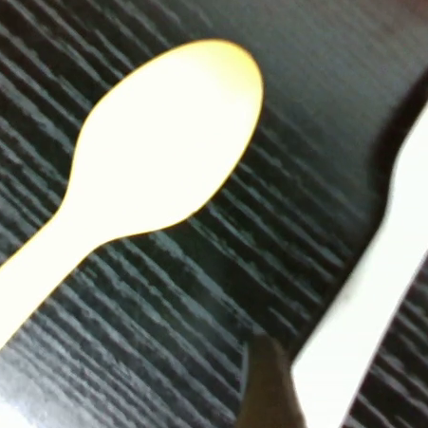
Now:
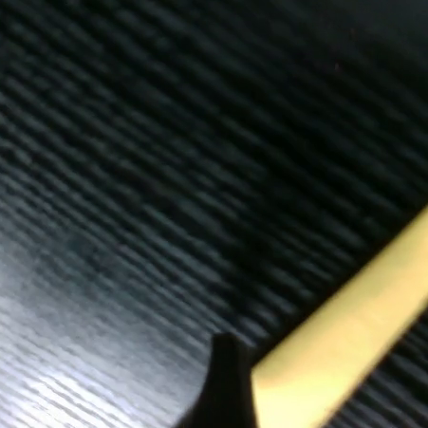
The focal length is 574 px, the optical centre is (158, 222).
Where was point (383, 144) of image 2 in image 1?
[9, 182]
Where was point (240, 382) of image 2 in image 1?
on the gripper
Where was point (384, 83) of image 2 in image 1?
[9, 131]
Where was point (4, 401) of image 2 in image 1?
out of view
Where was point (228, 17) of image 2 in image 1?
out of view
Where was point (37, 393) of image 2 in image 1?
out of view
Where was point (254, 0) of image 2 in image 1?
out of view
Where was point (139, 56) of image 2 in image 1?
out of view
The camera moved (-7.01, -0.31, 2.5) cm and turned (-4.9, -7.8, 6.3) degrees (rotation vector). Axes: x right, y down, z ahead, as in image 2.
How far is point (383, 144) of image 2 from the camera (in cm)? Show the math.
In image 1: (9, 182)
Lens distortion: small
Without the rotation = (9, 182) rotated by (4.9, 7.8, -6.3) degrees = (83, 146)
Parallax in x = 83 - 383 = -300 px
Pixels from centre = 83 - 158 = -75 px
Depth = (focal length * move right - pixels from centre * move ahead) / parallax = (574 * (-7.01) - (-75) * 2.5) / (-300) = (-4023.74 - (-187.5)) / (-300) = -3836.24 / (-300) = 12.8 cm
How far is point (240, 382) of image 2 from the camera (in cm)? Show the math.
In image 1: it moves with the camera, so can't triangulate
Depth by eye: about 9.4 cm
